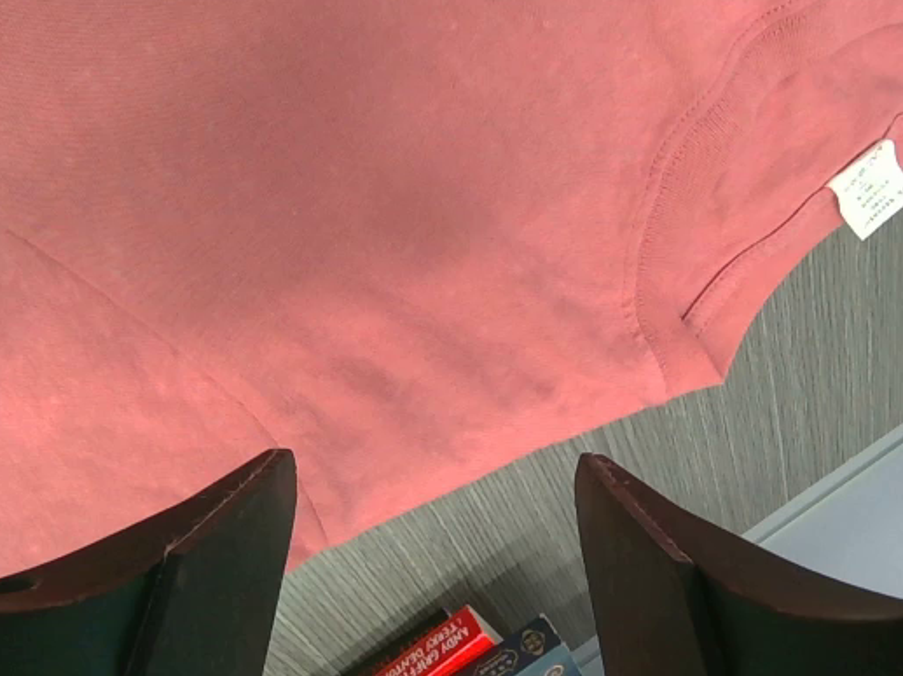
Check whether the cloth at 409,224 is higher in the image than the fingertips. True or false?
True
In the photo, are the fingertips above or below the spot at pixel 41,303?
Below
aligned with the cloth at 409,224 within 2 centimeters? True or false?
True
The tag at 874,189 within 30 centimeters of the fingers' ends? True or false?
True
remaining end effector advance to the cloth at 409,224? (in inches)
3.1 inches
